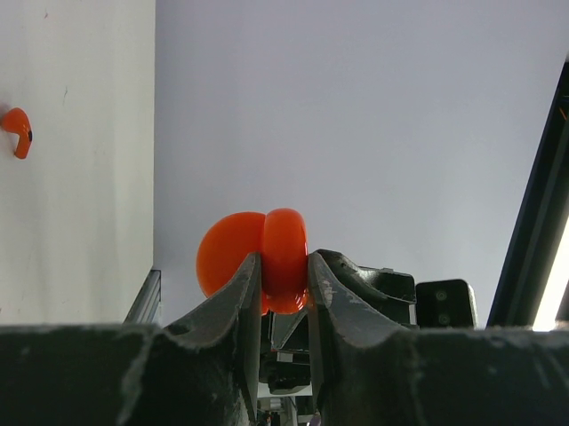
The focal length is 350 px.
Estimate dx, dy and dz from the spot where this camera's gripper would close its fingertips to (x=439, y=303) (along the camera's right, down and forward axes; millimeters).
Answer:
(119, 52, 119)

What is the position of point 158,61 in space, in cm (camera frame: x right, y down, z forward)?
(-25.2, -28.9, 66.0)

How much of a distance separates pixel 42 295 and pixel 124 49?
1.031 feet

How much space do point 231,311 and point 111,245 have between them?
403mm

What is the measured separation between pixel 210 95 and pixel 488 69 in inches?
24.20

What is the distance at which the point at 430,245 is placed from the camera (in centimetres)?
85.8

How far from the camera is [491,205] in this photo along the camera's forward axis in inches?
33.76

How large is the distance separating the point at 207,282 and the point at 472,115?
2.689ft

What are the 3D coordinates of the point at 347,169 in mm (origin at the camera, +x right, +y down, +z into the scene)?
(127, -95, 776)

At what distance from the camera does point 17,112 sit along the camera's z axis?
0.204 m

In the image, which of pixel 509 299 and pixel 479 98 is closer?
pixel 479 98

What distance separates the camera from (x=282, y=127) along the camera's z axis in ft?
2.397

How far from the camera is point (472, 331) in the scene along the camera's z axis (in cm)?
3.5

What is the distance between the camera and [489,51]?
2.486 ft

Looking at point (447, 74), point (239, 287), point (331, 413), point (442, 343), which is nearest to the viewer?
point (442, 343)

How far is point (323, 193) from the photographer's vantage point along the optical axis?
780 millimetres

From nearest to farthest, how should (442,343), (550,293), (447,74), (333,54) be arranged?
(442,343) < (333,54) < (447,74) < (550,293)

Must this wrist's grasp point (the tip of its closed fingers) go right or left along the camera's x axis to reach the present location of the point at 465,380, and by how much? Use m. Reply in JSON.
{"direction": "right", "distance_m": 0.018}

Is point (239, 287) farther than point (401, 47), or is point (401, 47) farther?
point (401, 47)

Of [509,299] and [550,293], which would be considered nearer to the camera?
[550,293]

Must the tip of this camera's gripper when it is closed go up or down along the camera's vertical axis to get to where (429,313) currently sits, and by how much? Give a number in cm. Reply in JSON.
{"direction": "down", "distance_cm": 6.0}

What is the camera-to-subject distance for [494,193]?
2.793 feet

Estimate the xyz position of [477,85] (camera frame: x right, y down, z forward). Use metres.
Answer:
(0.423, -0.286, 0.774)

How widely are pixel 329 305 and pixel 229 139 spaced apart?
0.669 meters

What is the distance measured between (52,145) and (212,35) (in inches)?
19.62

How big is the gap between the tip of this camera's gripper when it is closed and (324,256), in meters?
0.023

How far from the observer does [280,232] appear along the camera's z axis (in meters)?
0.143
